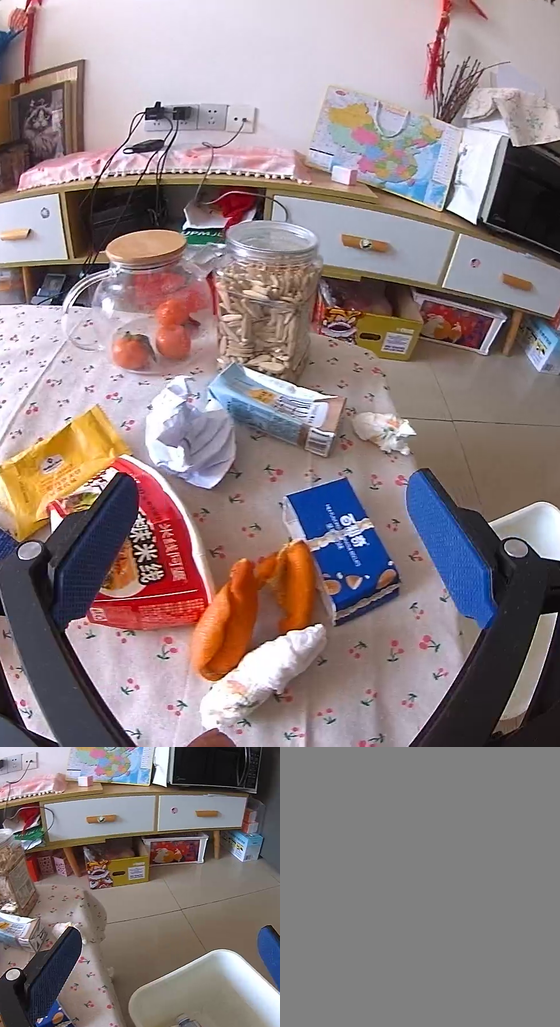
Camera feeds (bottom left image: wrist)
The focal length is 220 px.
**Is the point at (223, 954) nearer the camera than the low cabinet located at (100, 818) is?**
Yes.

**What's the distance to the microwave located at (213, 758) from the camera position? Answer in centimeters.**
76.4 centimeters.

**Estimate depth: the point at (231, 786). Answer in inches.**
34.0 inches.

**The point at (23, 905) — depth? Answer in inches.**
14.3 inches.

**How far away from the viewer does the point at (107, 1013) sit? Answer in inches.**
9.7 inches.

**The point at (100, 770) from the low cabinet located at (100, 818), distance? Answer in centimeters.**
27.4 centimeters.

